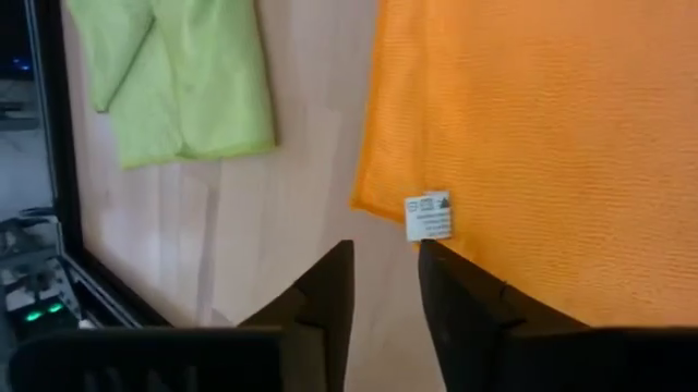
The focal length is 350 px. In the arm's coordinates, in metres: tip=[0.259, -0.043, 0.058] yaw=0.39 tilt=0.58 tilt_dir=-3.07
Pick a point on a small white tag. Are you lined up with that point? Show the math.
Small white tag: at (428, 208)
Where the gripper would land: (447, 220)
Offset right in the picture ≈ -0.009 m
Offset up in the picture ≈ 0.005 m
Picture right, in the arm's axes = (cos(yaw), sin(yaw)) = (cos(0.39), sin(0.39)) = (0.925, 0.380)
Picture up, in the arm's axes = (-sin(yaw), cos(yaw)) = (-0.380, 0.925)
Move = offset right * picture right + offset up * picture up = -0.009 * (0.925, 0.380) + 0.005 * (-0.380, 0.925) = (-0.010, 0.001) m
Goal = tip + move = (0.259, -0.043) + (-0.010, 0.001) = (0.249, -0.042) m
Distance to move = sqrt((-0.010)^2 + 0.001^2) = 0.010 m
Lined up (within 0.02 m)? 0.010 < 0.02, so yes
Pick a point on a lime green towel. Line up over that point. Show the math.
Lime green towel: at (190, 108)
Where the gripper would land: (447, 220)
Offset right in the picture ≈ -0.178 m
Offset up in the picture ≈ 0.058 m
Picture right, in the arm's axes = (cos(yaw), sin(yaw)) = (cos(0.39), sin(0.39)) = (0.925, 0.380)
Picture up, in the arm's axes = (-sin(yaw), cos(yaw)) = (-0.380, 0.925)
Move = offset right * picture right + offset up * picture up = -0.178 * (0.925, 0.380) + 0.058 * (-0.380, 0.925) = (-0.187, -0.014) m
Goal = tip + move = (0.259, -0.043) + (-0.187, -0.014) = (0.072, -0.057) m
Distance to move = sqrt((-0.187)^2 + (-0.014)^2) = 0.188 m
Lined up to begin with (within 0.02 m)? 0.188 >= 0.02, so no
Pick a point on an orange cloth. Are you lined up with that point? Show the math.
Orange cloth: at (534, 102)
Where the gripper would land: (447, 220)
Offset right in the picture ≈ 0.033 m
Offset up in the picture ≈ 0.051 m
Picture right, in the arm's axes = (cos(yaw), sin(yaw)) = (cos(0.39), sin(0.39)) = (0.925, 0.380)
Picture up, in the arm's axes = (-sin(yaw), cos(yaw)) = (-0.380, 0.925)
Move = offset right * picture right + offset up * picture up = 0.033 * (0.925, 0.380) + 0.051 * (-0.380, 0.925) = (0.011, 0.060) m
Goal = tip + move = (0.259, -0.043) + (0.011, 0.060) = (0.270, 0.017) m
Distance to move = sqrt(0.011^2 + 0.060^2) = 0.061 m
Lined up (within 0.02 m)? 0.061 >= 0.02, so no
